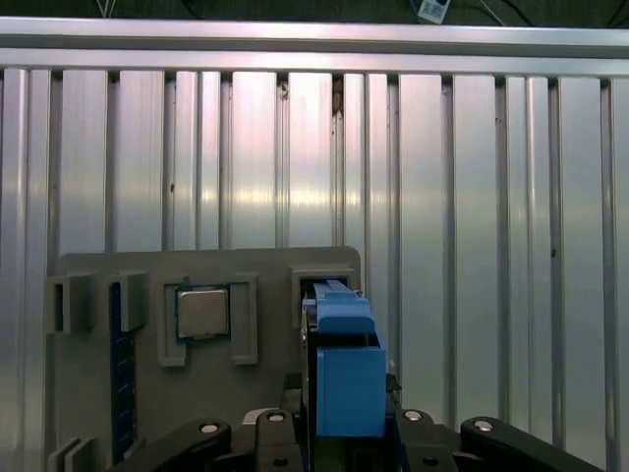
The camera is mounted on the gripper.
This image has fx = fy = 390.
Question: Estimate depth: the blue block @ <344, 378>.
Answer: 0.116 meters

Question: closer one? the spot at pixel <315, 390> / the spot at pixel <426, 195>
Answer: the spot at pixel <315, 390>

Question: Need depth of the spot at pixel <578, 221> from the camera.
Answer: 0.285 meters

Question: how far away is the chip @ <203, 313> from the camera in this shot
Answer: 0.256 meters

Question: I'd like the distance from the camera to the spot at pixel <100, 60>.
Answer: 0.275 meters

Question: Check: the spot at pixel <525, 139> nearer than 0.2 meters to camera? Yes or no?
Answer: no

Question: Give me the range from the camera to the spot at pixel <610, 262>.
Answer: 0.286 meters

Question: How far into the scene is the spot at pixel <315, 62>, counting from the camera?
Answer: 0.280 meters

